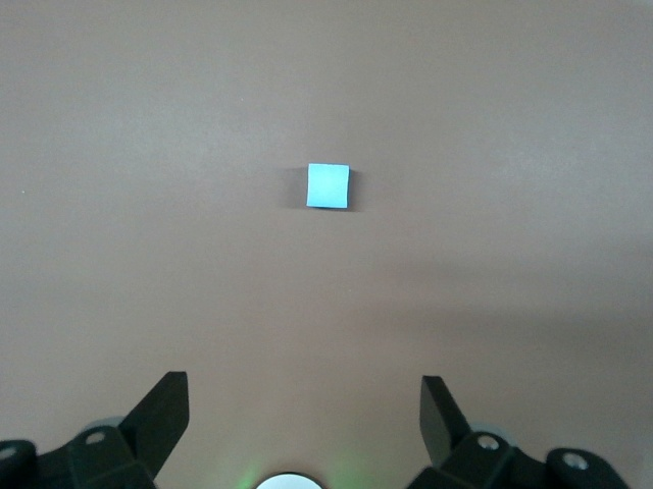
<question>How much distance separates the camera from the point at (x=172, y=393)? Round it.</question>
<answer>14 cm</answer>
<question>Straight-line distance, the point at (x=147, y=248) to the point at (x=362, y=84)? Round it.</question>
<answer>43 cm</answer>
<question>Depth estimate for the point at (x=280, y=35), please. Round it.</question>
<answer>60 cm</answer>
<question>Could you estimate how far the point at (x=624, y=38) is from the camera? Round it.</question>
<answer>60 cm</answer>
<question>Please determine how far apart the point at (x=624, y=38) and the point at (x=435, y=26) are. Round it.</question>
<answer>29 cm</answer>
